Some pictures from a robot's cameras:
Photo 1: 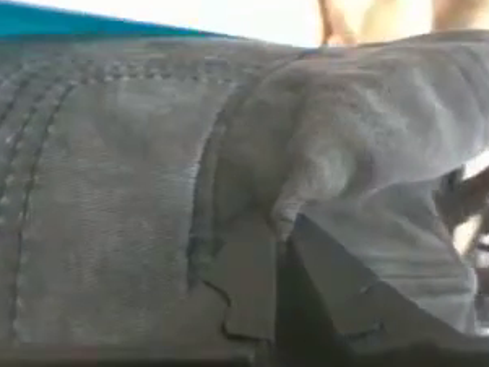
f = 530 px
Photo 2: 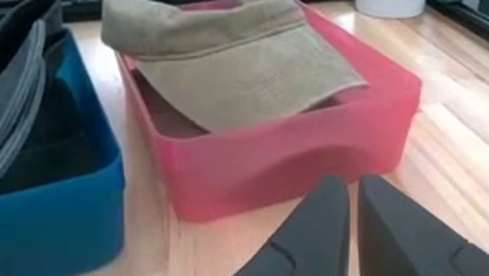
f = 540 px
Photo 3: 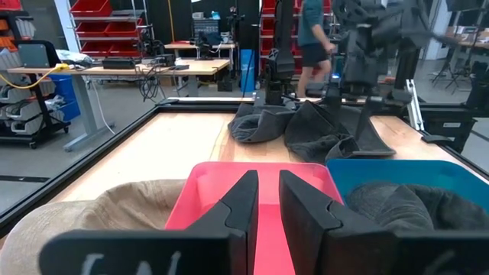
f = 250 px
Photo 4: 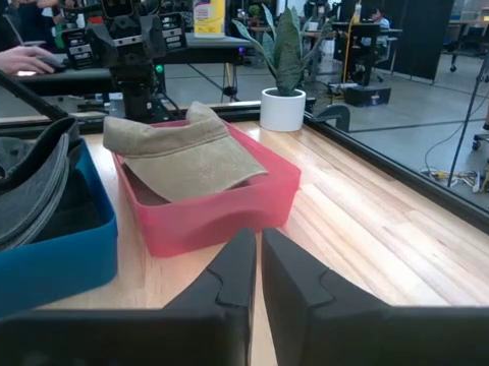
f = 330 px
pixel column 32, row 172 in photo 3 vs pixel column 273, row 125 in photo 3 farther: pixel column 32, row 172 in photo 3
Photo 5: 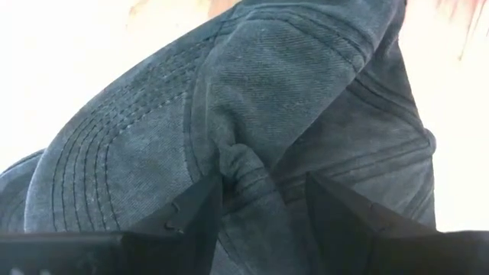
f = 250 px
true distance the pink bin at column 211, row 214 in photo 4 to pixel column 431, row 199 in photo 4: 33 cm
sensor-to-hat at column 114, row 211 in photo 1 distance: 11 cm
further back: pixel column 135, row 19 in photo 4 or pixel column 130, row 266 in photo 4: pixel column 135, row 19 in photo 4
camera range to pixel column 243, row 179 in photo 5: 10 cm
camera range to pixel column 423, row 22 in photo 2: 67 cm
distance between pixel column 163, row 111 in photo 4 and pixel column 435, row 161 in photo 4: 248 cm
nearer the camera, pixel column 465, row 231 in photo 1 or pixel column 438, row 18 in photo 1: pixel column 438, row 18 in photo 1
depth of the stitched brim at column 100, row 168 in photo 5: 12 cm
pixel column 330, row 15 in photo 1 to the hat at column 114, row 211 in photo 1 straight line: 26 cm
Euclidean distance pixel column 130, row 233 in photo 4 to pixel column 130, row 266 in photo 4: 6 cm
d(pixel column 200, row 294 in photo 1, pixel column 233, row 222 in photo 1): 3 cm
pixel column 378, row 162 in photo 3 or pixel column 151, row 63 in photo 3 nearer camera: pixel column 378, row 162 in photo 3
